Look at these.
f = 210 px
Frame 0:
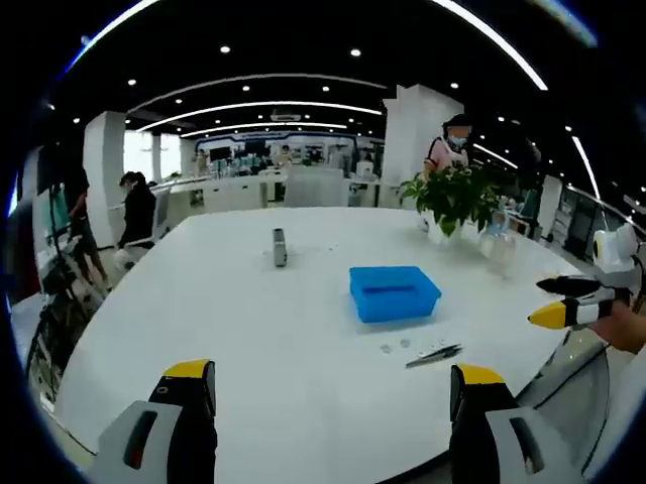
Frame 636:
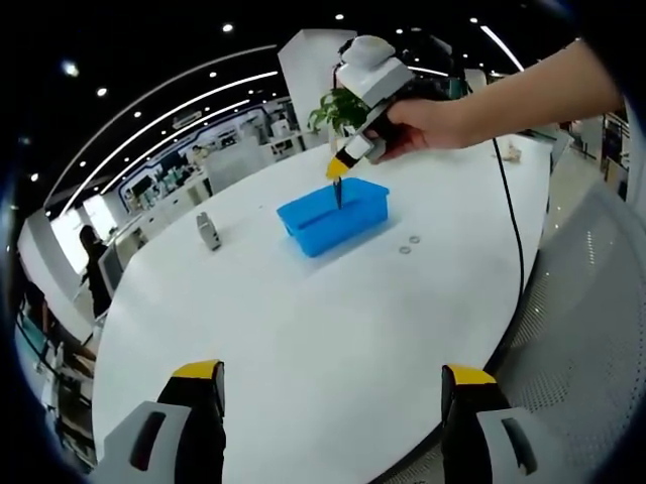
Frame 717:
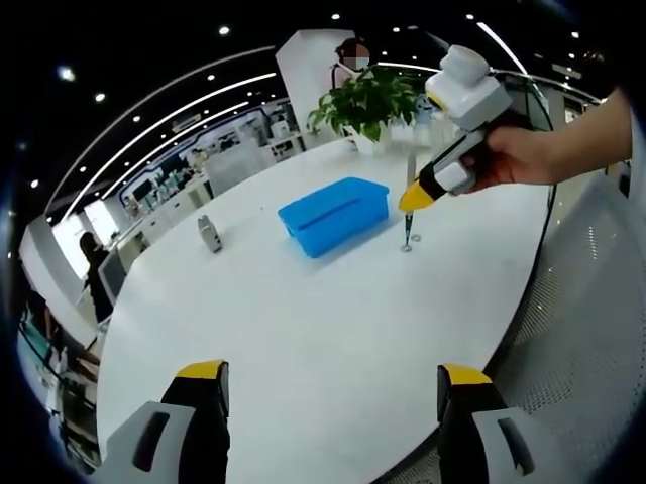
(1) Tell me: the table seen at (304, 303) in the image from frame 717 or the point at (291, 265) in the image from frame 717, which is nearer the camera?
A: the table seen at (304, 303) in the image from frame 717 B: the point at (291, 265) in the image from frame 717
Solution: A
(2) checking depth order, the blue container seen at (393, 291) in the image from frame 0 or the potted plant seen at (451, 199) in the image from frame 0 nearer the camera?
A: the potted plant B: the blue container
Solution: B
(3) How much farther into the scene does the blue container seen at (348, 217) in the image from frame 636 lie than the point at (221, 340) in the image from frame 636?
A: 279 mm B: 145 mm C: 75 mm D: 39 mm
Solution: C
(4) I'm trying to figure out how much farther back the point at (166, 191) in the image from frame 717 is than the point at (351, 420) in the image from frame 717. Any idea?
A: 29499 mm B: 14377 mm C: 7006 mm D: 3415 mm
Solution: D
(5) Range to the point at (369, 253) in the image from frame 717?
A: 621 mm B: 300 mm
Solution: B
